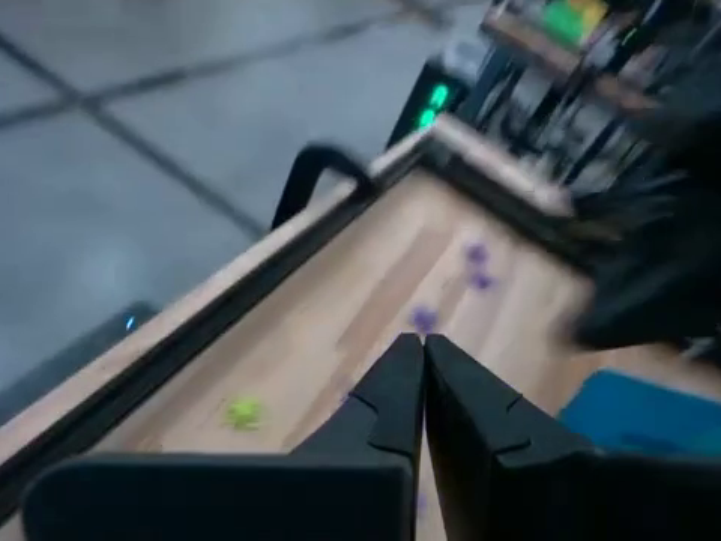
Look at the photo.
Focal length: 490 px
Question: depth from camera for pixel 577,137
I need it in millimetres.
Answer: Roughly 2679 millimetres.

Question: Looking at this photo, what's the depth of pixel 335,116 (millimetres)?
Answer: Roughly 2571 millimetres.

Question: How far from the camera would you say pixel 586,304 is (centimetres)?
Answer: Roughly 25.4 centimetres.

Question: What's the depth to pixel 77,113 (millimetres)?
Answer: Roughly 1853 millimetres.

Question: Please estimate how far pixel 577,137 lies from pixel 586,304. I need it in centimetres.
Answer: Roughly 277.1 centimetres.

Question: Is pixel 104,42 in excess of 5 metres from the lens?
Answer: Nope.

